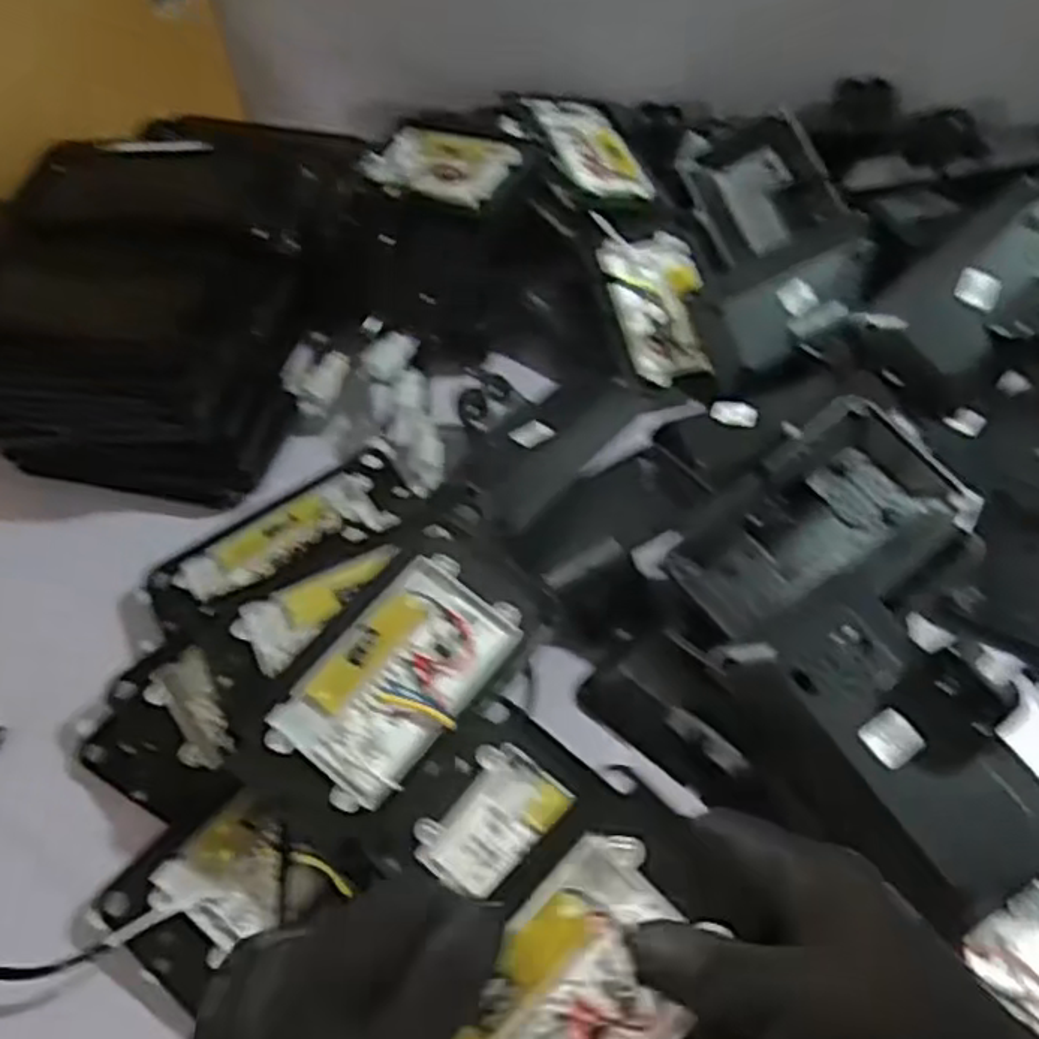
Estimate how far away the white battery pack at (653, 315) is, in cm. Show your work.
Endpoints: (609, 226), (664, 388)
Real size ≈ 12.1 cm
Apparent size = √((664 − 609)² + (388 − 226)²) = 171 px
Focal length ≈ 920 px
Distance from the camera = focal length × real size ÷ apparent size = 920 × 12.1 ÷ 171 = 65.1 cm
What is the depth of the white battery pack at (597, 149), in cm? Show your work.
Endpoints: (521, 99), (655, 197)
Real size ≈ 13.3 cm
Apparent size = √((655 − 521)² + (197 − 99)²) = 166 px
Distance from the camera = focal length × real size ÷ apparent size = 920 × 13.3 ÷ 166 = 73.7 cm
